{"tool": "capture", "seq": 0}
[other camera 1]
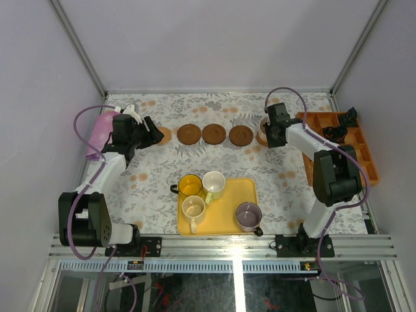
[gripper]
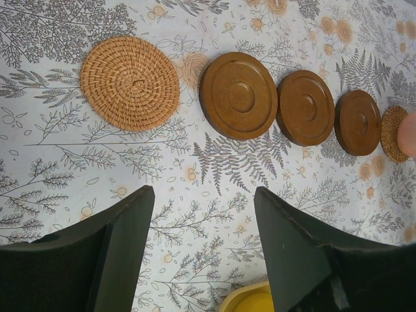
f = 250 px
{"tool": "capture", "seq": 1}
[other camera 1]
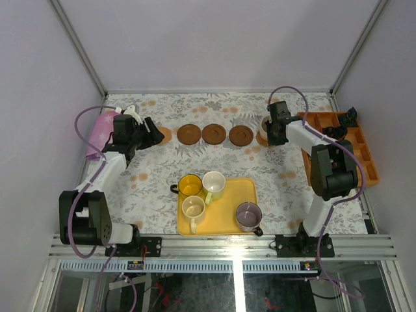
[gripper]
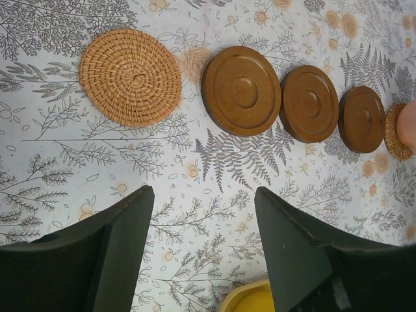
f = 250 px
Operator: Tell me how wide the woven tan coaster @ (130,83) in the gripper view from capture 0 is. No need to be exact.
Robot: about 0.10 m
